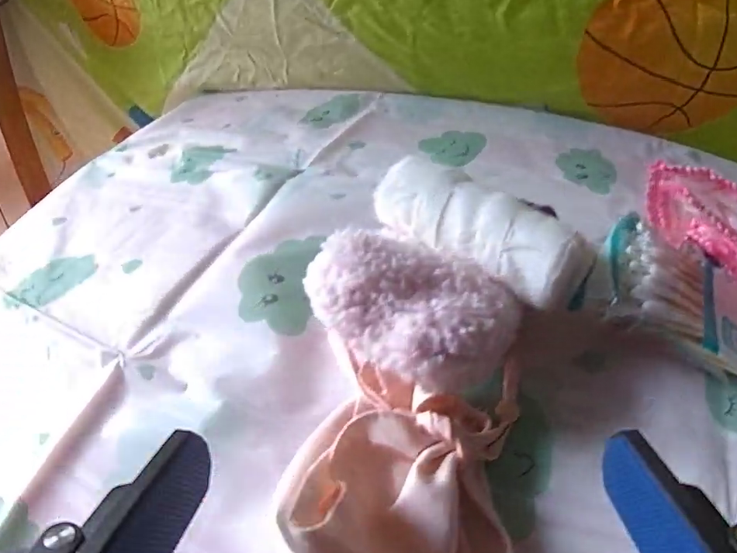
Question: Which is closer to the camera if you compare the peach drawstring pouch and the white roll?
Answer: peach drawstring pouch

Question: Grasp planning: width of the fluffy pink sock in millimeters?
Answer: 47

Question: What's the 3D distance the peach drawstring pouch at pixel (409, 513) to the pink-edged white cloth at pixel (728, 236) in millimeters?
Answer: 165

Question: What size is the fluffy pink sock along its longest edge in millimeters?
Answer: 72

